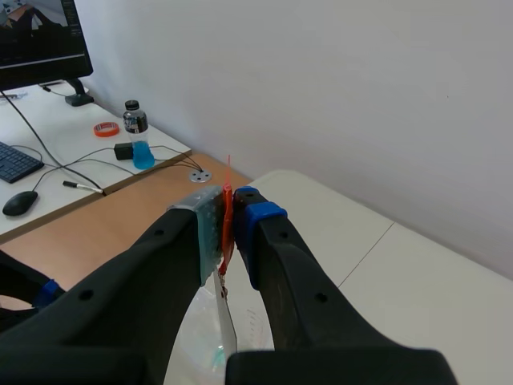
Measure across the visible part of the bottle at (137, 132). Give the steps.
Actual size ≈ 22.9 cm
Edge pixels: (131, 101), (144, 168)
Size in pixels = sqrt((144 - 131)^2 + (168 - 101)^2) = 68 px
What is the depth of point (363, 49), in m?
0.610
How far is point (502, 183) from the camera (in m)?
0.549
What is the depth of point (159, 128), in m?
1.317
